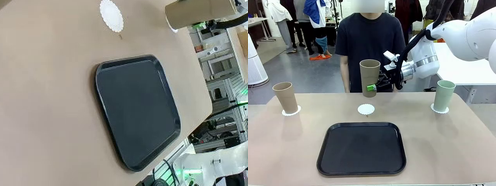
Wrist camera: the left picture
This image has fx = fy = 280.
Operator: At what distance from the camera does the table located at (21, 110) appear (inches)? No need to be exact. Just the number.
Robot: 18
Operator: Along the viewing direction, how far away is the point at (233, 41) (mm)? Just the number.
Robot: 2296
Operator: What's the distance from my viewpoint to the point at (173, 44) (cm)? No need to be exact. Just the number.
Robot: 104
